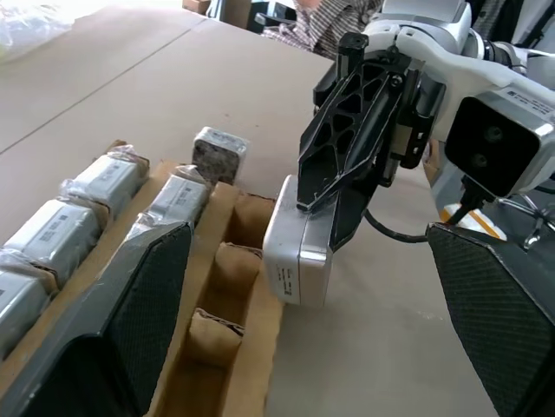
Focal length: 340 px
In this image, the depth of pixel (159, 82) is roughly 0.38 m.
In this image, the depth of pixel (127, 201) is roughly 0.20 m.
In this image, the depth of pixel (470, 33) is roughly 0.20 m.
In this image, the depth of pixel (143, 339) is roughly 0.07 m.
